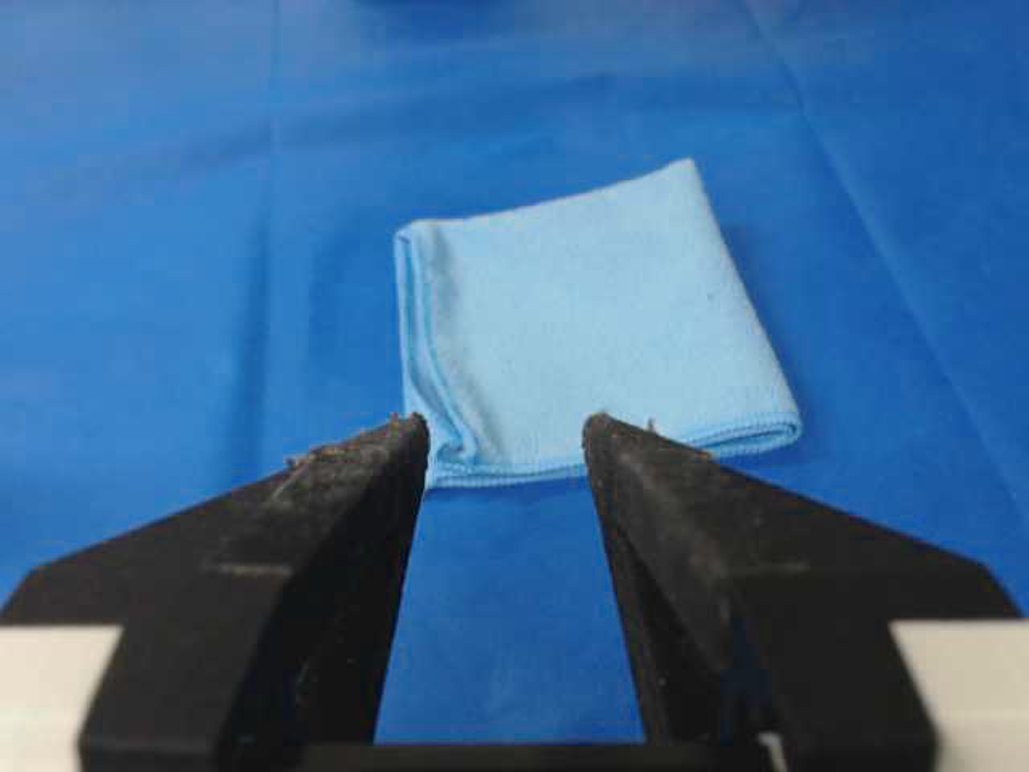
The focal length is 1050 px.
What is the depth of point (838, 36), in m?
0.59
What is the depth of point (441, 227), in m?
0.47
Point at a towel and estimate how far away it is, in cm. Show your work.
Location: (558, 312)
Endpoints: (404, 378), (747, 299)
Size in the image = sqrt((747 - 404)^2 + (378 - 299)^2) = 352 px
Real size ≈ 14.0 cm
Distance = focal length * real size / size in the image = 1050 * 14.0 / 352 = 41.8 cm
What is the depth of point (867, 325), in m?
0.43
